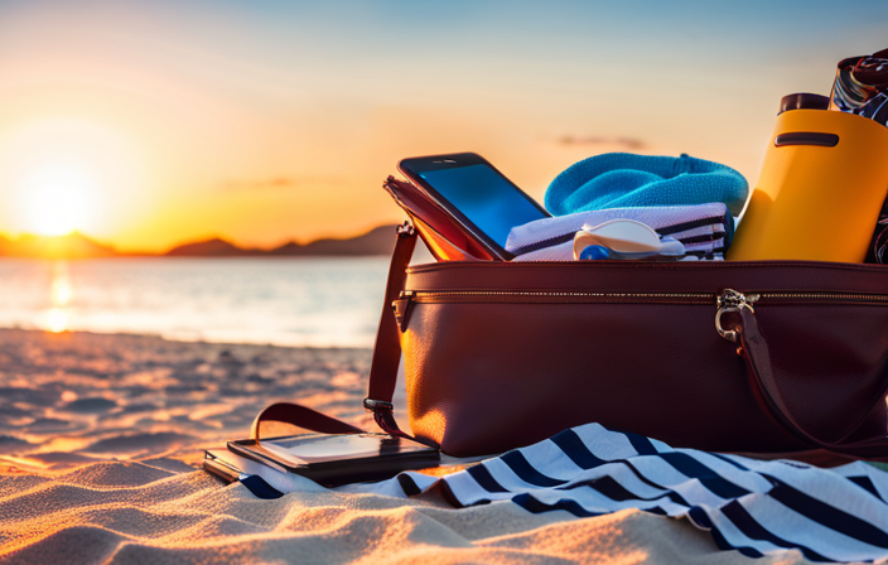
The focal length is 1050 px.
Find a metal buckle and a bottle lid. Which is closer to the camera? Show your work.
Metal buckle: at (733, 305), depth ≈ 83.4 cm
Bottle lid: at (804, 102), depth ≈ 93.7 cm
Comparison: 83.4 < 93.7
Answer: metal buckle
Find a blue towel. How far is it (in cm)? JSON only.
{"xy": [643, 183], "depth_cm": 99.1}
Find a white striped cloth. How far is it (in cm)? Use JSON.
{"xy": [662, 220], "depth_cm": 89.0}
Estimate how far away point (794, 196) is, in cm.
89.0
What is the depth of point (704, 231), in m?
0.889
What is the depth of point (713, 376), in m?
0.846
